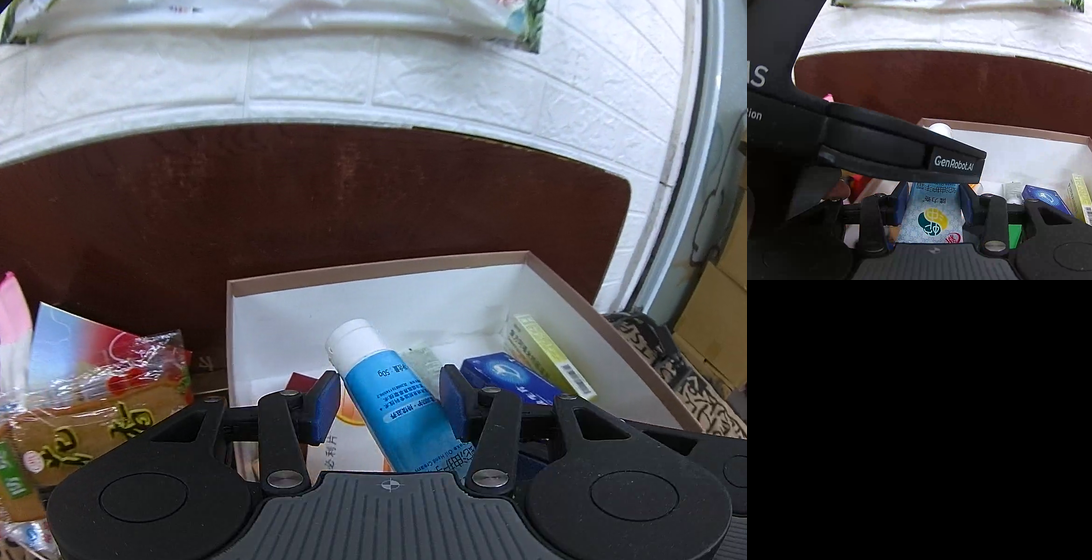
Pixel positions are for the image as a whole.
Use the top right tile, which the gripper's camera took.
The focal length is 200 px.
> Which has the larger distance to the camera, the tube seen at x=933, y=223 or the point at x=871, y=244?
tube seen at x=933, y=223
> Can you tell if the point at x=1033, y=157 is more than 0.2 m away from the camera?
yes
